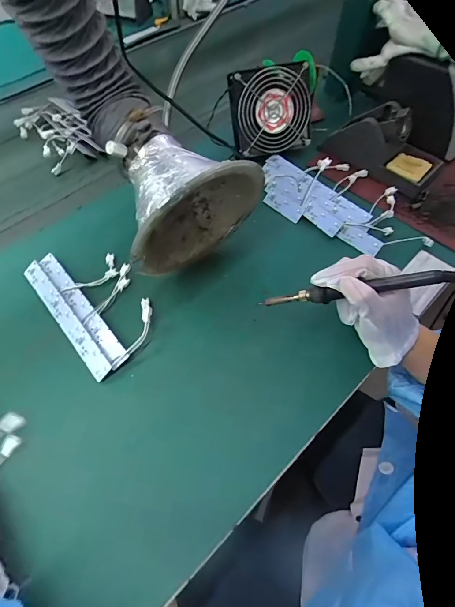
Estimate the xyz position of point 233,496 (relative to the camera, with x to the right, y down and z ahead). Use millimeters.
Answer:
(7, 225, 407)

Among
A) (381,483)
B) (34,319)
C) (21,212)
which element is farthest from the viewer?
(21,212)

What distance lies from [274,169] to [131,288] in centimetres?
29.5

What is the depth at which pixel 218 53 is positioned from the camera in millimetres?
937

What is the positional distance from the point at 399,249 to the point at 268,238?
0.593 feet

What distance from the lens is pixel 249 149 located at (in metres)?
0.56

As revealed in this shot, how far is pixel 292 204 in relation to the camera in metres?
0.52

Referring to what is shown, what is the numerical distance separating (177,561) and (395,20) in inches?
30.38

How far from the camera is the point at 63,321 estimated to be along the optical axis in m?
0.42

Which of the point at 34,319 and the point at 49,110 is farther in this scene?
the point at 49,110

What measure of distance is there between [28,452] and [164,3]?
3.457ft

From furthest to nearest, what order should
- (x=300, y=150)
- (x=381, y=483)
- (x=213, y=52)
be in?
1. (x=213, y=52)
2. (x=300, y=150)
3. (x=381, y=483)

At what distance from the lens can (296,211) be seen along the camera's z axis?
0.52 metres

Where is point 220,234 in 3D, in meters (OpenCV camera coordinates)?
(-0.009, -0.093, 0.476)

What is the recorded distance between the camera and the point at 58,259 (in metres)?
0.48

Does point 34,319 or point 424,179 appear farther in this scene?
point 424,179

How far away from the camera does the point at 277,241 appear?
495mm

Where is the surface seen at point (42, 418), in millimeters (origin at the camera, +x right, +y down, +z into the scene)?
(-199, 124, 377)

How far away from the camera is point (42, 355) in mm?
412

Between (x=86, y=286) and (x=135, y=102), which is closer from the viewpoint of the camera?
(x=135, y=102)

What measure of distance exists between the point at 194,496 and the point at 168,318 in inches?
8.16

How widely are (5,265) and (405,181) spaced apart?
0.59 metres

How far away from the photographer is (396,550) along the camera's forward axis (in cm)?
26.3
